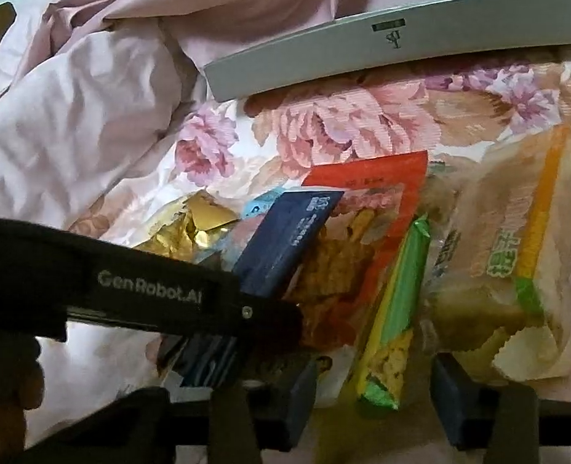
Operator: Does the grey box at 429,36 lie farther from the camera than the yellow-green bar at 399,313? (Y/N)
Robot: Y.
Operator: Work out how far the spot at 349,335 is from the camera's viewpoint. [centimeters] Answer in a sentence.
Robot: Looking through the camera, the spot at 349,335 is about 18.9 centimeters away.
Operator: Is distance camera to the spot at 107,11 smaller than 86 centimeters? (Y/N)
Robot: Y.
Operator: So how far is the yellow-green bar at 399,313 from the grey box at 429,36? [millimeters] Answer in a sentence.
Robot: The Euclidean distance from the yellow-green bar at 399,313 to the grey box at 429,36 measures 200 millimeters.
